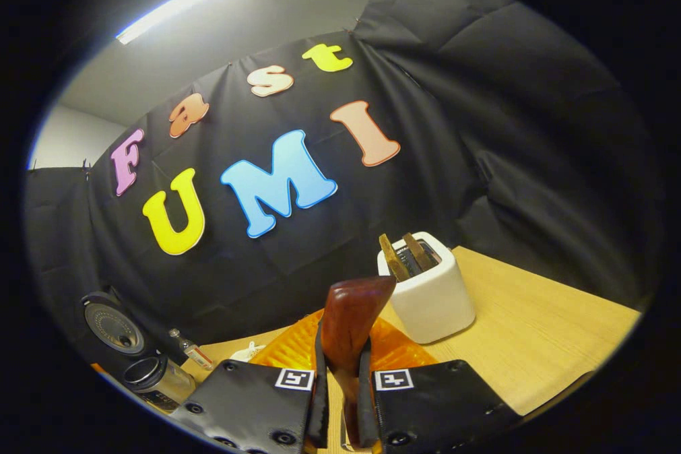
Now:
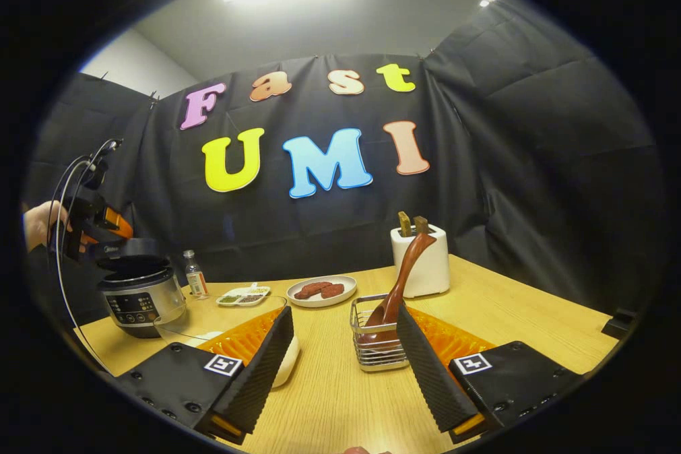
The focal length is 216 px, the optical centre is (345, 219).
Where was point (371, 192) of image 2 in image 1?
[341, 200]
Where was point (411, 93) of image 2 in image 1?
[350, 69]
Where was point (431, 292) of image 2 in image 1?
[454, 331]
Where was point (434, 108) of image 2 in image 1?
[382, 79]
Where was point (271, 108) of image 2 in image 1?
[195, 139]
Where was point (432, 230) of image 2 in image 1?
[436, 253]
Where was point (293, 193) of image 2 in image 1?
[252, 232]
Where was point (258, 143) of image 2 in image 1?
[194, 187]
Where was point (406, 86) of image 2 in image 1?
[342, 63]
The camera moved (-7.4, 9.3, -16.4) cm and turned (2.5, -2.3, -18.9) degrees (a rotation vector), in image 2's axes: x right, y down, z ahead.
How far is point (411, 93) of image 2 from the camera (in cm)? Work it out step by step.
In image 1: (350, 69)
Lens distortion: too large to triangulate
Depth ≈ 89.4 cm
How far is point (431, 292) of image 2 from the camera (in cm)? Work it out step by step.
In image 1: (454, 331)
Lens distortion: too large to triangulate
Depth ≈ 42.9 cm
